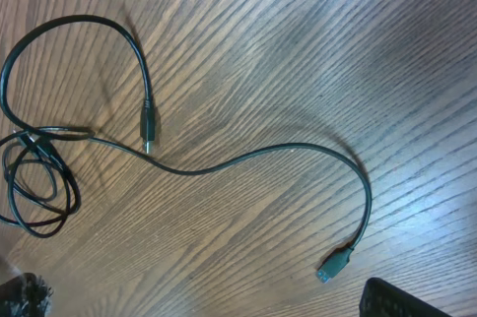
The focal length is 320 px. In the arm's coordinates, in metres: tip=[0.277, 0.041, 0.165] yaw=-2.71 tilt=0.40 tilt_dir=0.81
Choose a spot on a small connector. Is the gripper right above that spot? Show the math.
Small connector: pixel (338, 260)
Where the gripper would land: (297, 102)
Offset right in the image ≈ 0.058 m
Offset up in the image ≈ -0.133 m
Image right, in the arm's axes = (cos(yaw), sin(yaw)) = (cos(-2.71), sin(-2.71)) = (-0.908, -0.418)
Image up, in the arm's axes = (-sin(yaw), cos(yaw)) = (0.418, -0.908)
Move = offset right * image right + offset up * image up = 0.058 * (-0.908, -0.418) + (-0.133) * (0.418, -0.908) = (-0.108, 0.097) m
New position = tip + move = (0.277, 0.041) + (-0.108, 0.097) = (0.169, 0.138) m
Distance to move = sqrt((-0.108)^2 + 0.097^2) = 0.145 m
Lined up (within 0.02 m)? 0.145 >= 0.02, so no
